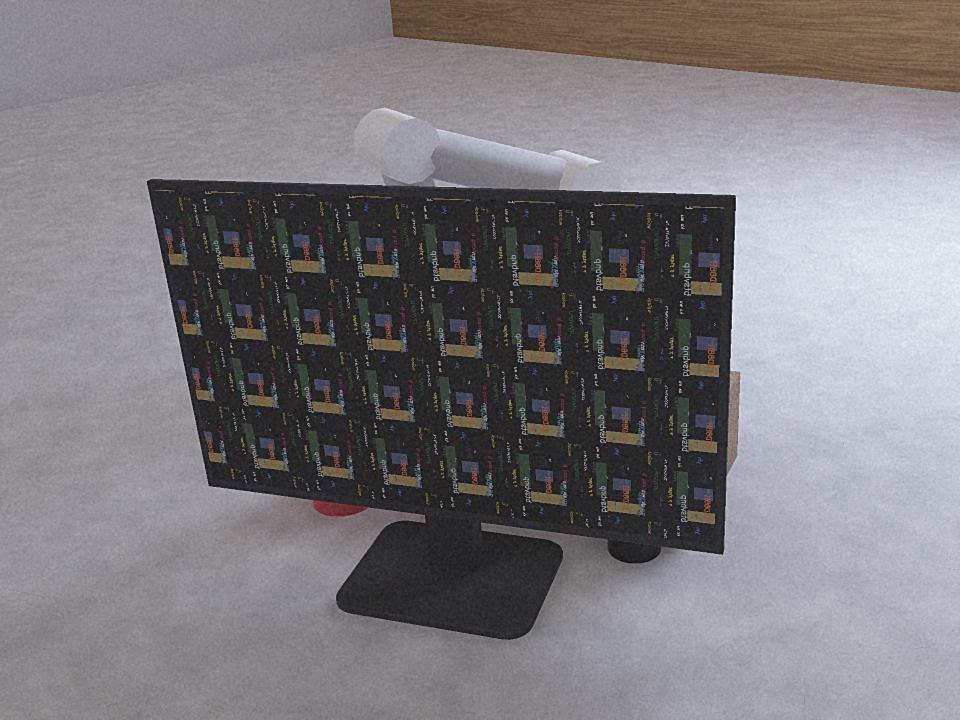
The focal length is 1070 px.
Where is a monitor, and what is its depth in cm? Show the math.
Pixel: (460, 372)
Opposite edges: (429, 626), (441, 187)
Apparent size = √((441 − 429)² + (626 − 187)²) = 439 px
Real size ≈ 45.0 cm
Depth = focal length × real size / apparent size = 1070 × 45.0 / 439 = 109.7 cm
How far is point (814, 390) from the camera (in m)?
1.523
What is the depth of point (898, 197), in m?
2.308
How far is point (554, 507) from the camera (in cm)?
108.7
